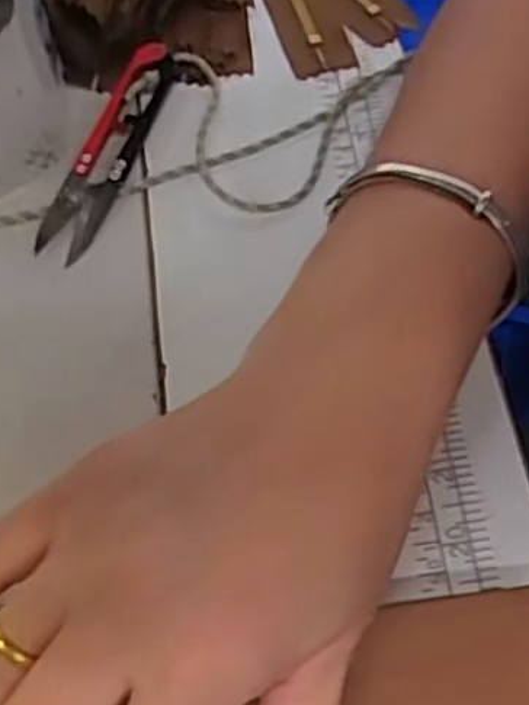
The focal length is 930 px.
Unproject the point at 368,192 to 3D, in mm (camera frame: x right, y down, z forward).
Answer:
(30, -44, 272)

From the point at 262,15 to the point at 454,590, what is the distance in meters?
0.267

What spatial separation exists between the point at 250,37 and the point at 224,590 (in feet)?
0.917

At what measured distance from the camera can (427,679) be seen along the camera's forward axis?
0.250 meters

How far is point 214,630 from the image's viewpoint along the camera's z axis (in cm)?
19.8

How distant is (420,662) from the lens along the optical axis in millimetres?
252

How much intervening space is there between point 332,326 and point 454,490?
83mm

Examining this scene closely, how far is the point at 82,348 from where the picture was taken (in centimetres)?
33.0

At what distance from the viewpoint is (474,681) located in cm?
24.8

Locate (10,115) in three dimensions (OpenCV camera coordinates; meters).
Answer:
(-0.093, -0.085, 0.355)

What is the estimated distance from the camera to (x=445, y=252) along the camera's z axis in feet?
0.830

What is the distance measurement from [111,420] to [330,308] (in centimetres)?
10.9

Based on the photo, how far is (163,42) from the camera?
39.7cm

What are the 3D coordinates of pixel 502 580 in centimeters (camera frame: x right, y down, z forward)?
(7.0, 6.8, 26.8)

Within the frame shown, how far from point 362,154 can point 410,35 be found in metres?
0.063

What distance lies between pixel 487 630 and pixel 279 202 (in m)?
0.179

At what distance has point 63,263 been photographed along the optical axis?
35.2cm

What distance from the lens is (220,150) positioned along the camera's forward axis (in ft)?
1.228
